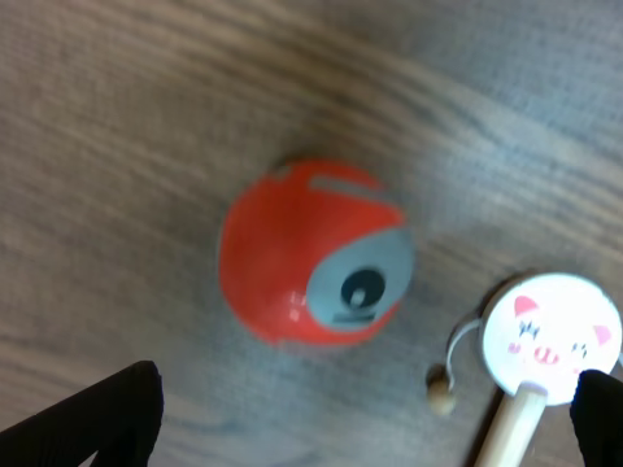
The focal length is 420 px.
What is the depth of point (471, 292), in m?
0.163
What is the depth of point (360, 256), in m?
0.106
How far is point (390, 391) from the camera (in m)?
0.175
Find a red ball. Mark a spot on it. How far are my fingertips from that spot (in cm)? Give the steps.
Where the fingertips would meet: pixel (366, 384), depth ≈ 9.5 cm
Red ball: pixel (314, 248), depth ≈ 10.4 cm
Forward = object depth - fingertip depth = 10.4 - 9.5 = 0.9 cm
Right of the fingertips ≈ -1.3 cm
Down from the fingertips ≈ -3.1 cm
Straight-line distance = sqrt(forward^2 + right^2 + down^2) = sqrt(0.9^2 + (-1.3)^2 + (-3.1)^2) = 3.5 cm
